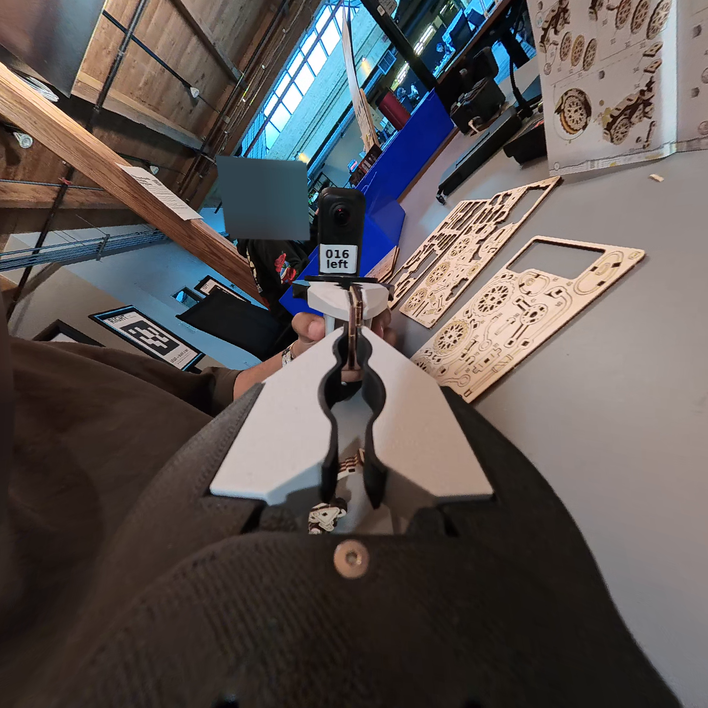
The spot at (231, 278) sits 2.02 m from the camera.
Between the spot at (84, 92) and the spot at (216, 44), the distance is 2.05 m.
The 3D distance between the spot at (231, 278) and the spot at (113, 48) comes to 3.20 m.
